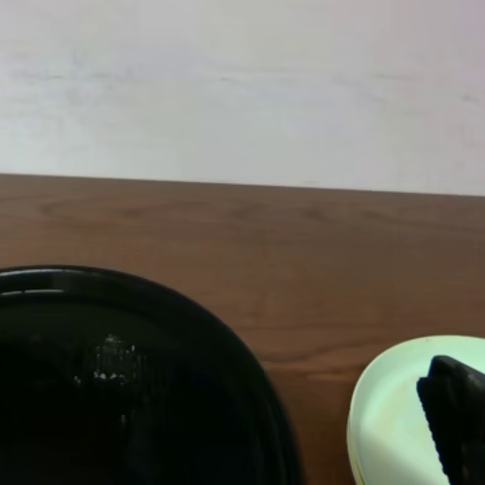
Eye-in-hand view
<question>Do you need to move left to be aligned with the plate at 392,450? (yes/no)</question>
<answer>No.</answer>
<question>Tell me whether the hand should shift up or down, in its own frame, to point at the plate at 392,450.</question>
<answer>Down.</answer>
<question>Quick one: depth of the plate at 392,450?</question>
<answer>About 26.0 cm.</answer>
